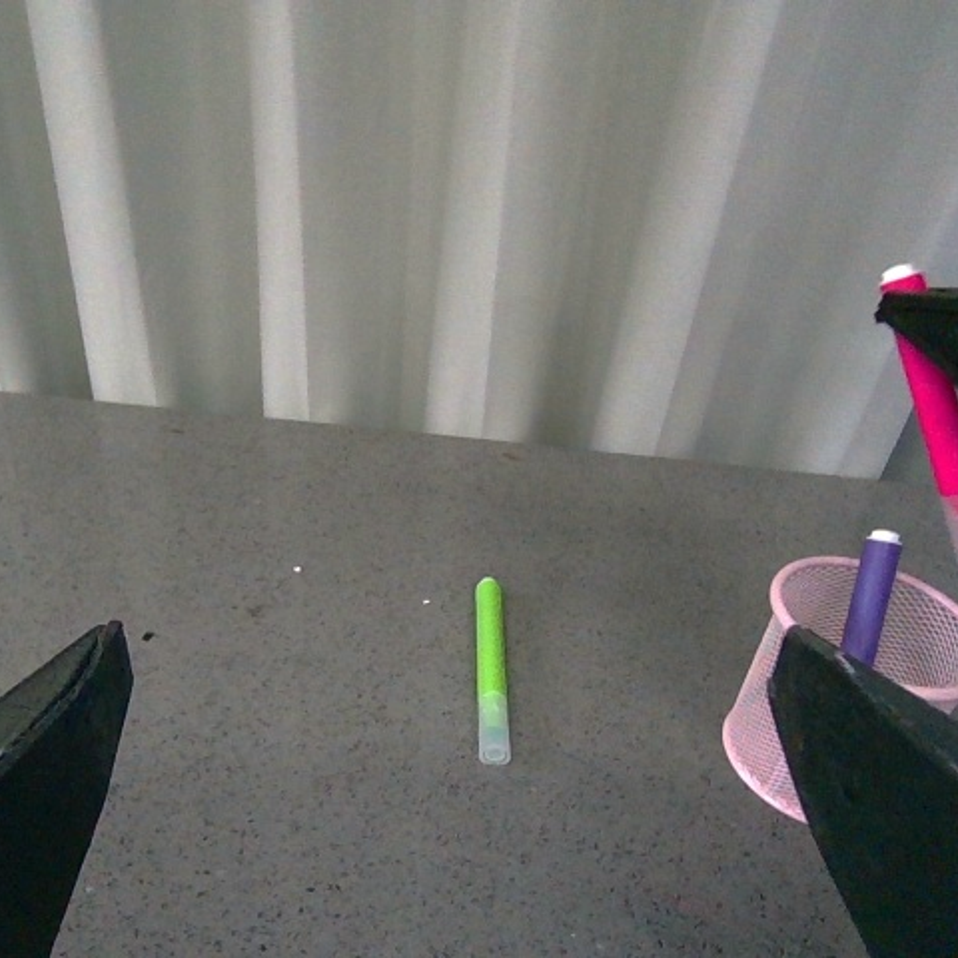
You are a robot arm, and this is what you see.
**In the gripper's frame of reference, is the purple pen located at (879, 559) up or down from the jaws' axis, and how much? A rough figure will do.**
Go 14 centimetres down.

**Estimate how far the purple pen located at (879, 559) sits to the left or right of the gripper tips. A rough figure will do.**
It's 23 centimetres to the right.

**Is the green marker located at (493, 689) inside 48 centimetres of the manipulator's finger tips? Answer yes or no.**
Yes

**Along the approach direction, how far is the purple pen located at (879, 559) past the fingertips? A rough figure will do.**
It's 22 centimetres.

